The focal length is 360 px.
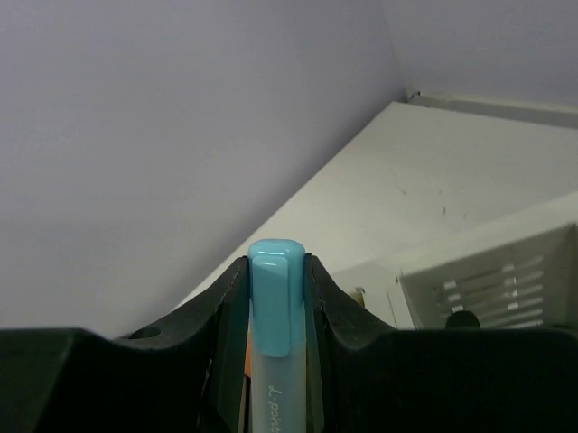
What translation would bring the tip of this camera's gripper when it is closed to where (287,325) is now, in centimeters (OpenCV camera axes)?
(0.4, 2.3, -0.8)

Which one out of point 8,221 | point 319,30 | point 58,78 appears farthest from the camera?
point 319,30

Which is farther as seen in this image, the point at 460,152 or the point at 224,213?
the point at 224,213

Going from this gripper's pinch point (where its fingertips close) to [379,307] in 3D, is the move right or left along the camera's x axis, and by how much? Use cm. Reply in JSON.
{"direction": "right", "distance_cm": 4.4}

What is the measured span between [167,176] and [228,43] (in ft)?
0.517

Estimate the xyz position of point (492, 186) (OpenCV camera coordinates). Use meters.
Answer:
(0.189, -0.031, 0.331)

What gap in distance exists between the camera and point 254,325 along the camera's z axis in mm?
142

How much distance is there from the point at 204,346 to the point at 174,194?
365 mm

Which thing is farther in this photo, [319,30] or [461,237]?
[319,30]

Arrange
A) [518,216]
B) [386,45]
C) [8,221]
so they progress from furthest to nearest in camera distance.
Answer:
1. [386,45]
2. [8,221]
3. [518,216]

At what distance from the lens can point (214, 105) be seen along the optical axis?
0.395 m

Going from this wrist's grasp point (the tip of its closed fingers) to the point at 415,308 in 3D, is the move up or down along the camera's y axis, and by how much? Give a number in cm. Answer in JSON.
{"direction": "down", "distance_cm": 2.4}

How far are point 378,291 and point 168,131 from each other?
0.303 metres

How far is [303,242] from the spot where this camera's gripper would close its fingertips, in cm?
24.7

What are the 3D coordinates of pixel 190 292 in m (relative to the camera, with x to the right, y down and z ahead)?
(-0.132, 0.097, 0.468)

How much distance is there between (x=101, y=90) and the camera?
1.090ft

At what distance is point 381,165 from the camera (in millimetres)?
423

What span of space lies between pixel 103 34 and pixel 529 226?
0.359m

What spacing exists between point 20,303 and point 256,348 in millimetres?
348

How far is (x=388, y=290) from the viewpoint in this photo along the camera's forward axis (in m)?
0.160

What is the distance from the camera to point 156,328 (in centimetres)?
7.7

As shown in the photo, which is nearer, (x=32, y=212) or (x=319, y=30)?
(x=32, y=212)

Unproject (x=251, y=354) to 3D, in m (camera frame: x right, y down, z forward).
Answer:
(-0.017, 0.057, 0.151)

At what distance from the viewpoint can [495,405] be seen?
0.030m

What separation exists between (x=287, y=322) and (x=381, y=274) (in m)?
0.054

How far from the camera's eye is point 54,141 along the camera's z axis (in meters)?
0.328

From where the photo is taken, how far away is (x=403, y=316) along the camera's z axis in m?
0.149
